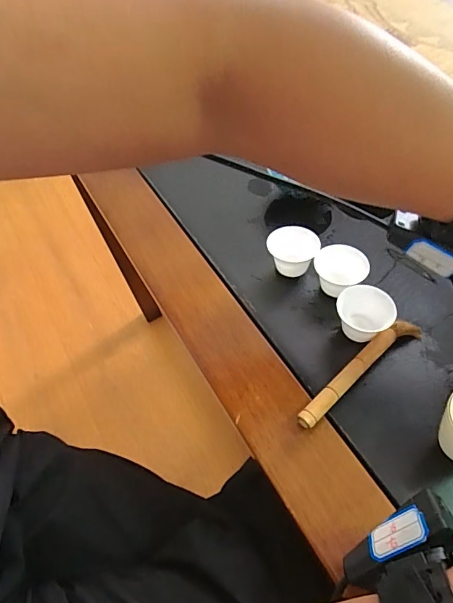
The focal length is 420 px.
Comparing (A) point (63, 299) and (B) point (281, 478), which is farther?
(A) point (63, 299)

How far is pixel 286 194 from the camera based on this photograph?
50.7cm

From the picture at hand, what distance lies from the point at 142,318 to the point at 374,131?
1.135 meters

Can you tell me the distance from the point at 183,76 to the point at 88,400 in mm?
1120

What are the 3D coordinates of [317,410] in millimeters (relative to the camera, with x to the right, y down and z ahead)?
(74, 87, 324)

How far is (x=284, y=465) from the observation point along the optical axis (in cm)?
31.7

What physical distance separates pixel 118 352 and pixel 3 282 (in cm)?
56.6

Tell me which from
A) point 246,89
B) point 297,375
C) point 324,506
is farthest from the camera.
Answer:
point 297,375

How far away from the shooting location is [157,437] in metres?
1.126

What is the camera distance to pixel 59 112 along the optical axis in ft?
0.636

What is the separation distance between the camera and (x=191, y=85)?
8.57 inches

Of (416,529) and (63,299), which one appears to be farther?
(63,299)

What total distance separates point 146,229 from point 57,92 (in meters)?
0.313

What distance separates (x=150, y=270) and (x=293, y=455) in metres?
0.246

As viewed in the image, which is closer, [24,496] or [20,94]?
[20,94]

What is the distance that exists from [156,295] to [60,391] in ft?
3.045

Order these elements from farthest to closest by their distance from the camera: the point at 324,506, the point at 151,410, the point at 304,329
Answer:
the point at 151,410, the point at 304,329, the point at 324,506

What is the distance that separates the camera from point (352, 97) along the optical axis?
21.7cm

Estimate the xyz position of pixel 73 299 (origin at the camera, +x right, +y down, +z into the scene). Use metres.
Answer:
(-0.497, -0.005, 1.462)

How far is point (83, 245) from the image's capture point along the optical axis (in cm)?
151.5

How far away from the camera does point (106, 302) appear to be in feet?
4.688

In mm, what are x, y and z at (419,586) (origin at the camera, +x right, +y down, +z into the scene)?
(90, 132, 179)

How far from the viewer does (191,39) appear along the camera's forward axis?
0.210 m
